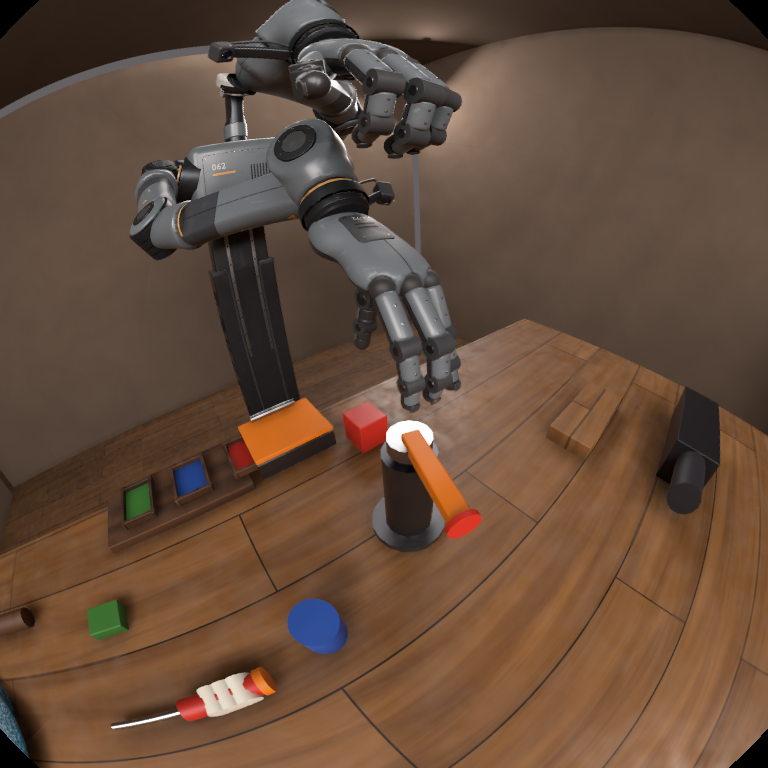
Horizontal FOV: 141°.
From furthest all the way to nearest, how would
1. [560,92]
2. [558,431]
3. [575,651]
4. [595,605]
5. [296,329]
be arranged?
[296,329], [560,92], [558,431], [595,605], [575,651]

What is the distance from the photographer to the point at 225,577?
286mm

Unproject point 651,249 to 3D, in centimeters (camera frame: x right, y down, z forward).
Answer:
(141.5, -71.1, 110.3)

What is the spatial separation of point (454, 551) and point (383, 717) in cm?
20.4

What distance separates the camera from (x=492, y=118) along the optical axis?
144.8 centimetres

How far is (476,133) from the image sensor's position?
1599mm

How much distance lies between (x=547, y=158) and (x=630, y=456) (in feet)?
6.020

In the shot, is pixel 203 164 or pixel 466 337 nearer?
pixel 203 164

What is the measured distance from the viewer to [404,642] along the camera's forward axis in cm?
23.0

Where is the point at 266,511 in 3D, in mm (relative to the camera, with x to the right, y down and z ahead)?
(-158, 171, 374)

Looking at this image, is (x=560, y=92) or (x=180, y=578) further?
(x=560, y=92)

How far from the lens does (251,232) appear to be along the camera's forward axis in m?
0.835

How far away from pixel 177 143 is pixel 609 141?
2455 millimetres

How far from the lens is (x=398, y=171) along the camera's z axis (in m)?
2.166

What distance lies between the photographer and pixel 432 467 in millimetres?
238

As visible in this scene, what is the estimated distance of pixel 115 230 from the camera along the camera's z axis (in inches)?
46.29

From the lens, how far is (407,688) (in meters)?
0.188

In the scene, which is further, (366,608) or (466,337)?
(466,337)

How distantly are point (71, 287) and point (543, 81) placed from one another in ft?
10.077

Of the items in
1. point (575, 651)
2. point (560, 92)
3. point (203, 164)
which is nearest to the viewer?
point (575, 651)

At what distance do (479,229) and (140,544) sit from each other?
238.2cm

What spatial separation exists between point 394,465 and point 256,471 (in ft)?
0.871

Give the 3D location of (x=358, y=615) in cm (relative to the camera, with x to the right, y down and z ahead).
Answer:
(-2.6, 23.8, 25.8)
